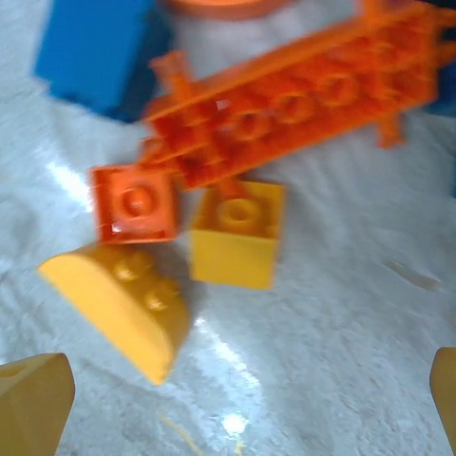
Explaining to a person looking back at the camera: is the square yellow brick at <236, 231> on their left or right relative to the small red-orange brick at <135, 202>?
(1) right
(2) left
(2) left
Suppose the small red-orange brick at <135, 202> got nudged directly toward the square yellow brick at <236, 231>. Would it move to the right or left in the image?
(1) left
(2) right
(2) right
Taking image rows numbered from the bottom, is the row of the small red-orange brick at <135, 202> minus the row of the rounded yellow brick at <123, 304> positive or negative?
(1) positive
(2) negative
(1) positive
